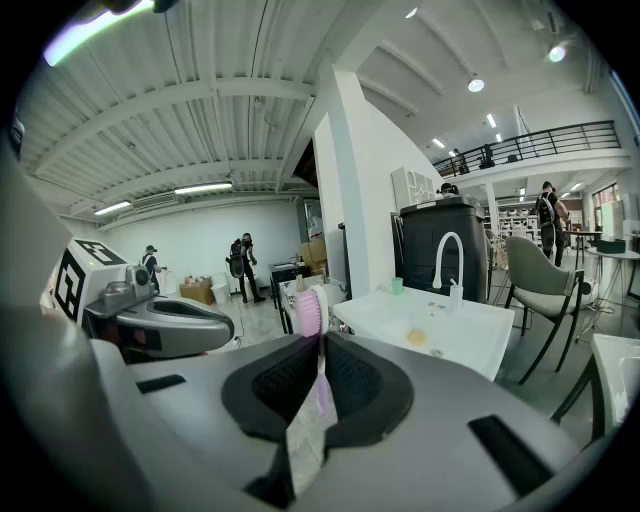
- What's the camera depth reading for the small green cup at (396,286) in mm?
= 830
- Is the brush at (308,311) or is the white curved tap at (456,296) the farther one from the camera?
= white curved tap
- what depth is point (301,265) at
In mm, please.
= 2013
- Which one's nearer, point (224,271) or point (371,142)?
= point (371,142)
